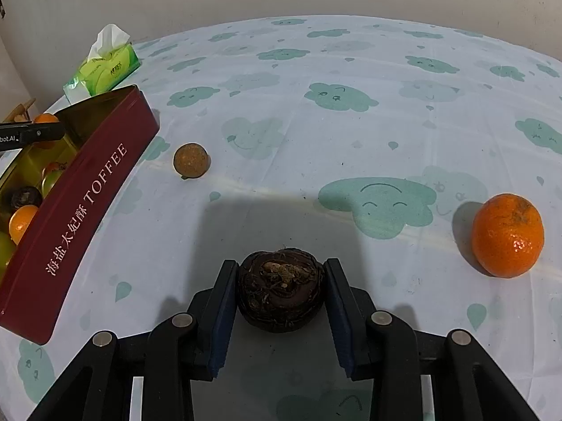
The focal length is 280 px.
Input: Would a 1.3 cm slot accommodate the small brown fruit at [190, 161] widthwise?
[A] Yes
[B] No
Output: [B] No
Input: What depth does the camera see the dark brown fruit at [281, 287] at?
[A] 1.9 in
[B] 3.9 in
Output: [B] 3.9 in
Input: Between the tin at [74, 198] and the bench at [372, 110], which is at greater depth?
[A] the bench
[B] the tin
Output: [A] the bench
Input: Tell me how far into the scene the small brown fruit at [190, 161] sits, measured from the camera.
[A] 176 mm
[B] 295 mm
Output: [A] 176 mm
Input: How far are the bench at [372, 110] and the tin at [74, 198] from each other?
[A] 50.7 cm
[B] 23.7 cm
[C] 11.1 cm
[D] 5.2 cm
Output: [B] 23.7 cm
